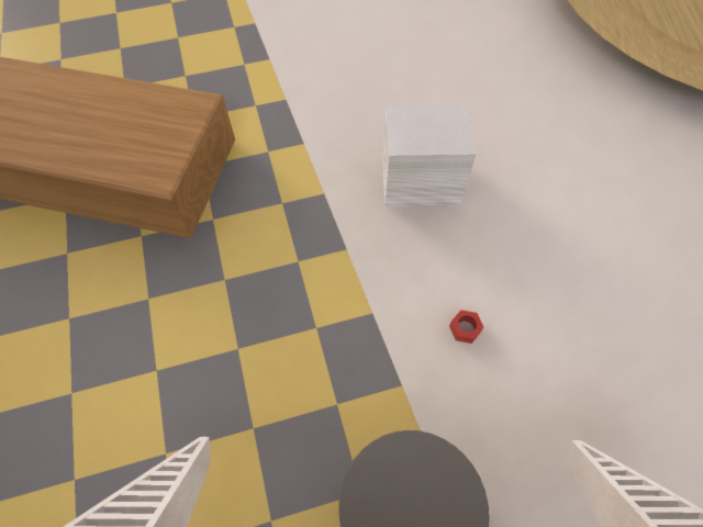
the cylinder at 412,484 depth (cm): 13.2
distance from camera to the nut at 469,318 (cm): 18.4
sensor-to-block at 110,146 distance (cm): 19.1
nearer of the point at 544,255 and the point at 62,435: point at 62,435
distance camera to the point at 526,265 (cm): 19.7
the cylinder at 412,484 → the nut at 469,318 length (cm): 6.8
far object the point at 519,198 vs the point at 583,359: point at 519,198
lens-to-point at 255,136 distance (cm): 22.8
